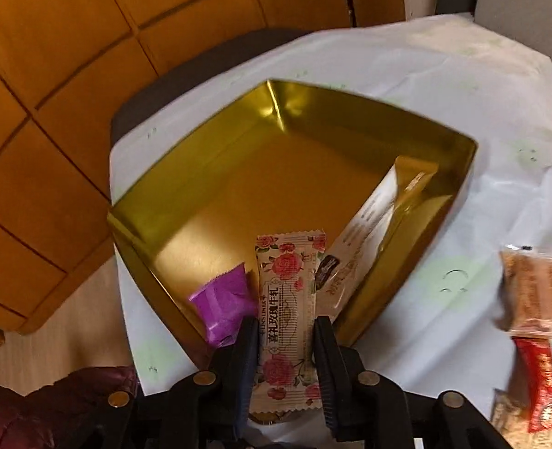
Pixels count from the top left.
i need the depth for the rose-printed packet at (x=287, y=322)
Roughly is fine. Say it as you would aloud.
Answer: Eleven centimetres.
closer to camera: the long white packet at (x=376, y=221) or the gold tin at (x=216, y=166)?
Answer: The long white packet.
How far is the table at (x=451, y=79) from where the picture was taken? Roughly is fine. Say it as you would aloud.
Answer: Thirty-three centimetres.
Tell me if the purple packet at (x=224, y=306) is nearer to the camera than 11 centimetres.
Answer: No.
From this vantage point, how far off is the spot at (x=165, y=190)? Roughly is fine. Say it as you would aloud.
Answer: Thirty-two centimetres.
What's the depth of the spot at (x=309, y=15) in this frame? Roughly is fine. Say it as you would aloud.
Answer: Eighty-one centimetres.
Would you say the spot at (x=460, y=47) lies more than 20 centimetres from where the camera is?
Answer: Yes.
